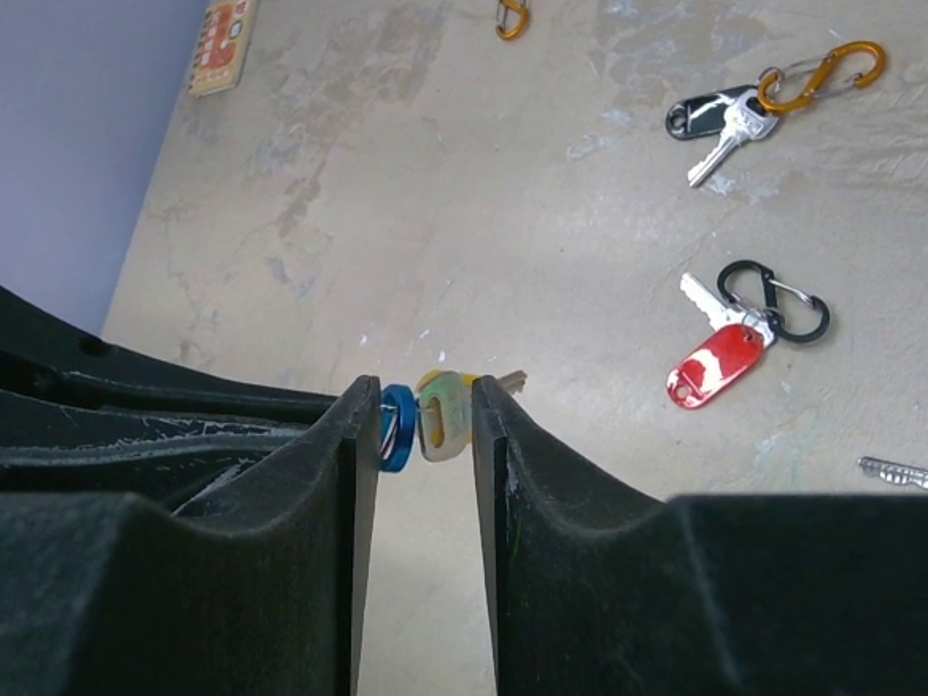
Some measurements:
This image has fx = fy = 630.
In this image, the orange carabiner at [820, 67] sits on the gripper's right.
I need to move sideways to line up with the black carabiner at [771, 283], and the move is 15.5cm right.
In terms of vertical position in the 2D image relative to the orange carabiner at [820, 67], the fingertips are further down.
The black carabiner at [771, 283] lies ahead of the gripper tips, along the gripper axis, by 10.7cm.
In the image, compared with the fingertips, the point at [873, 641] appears lower.
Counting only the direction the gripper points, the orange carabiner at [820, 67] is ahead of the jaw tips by 18.9cm.
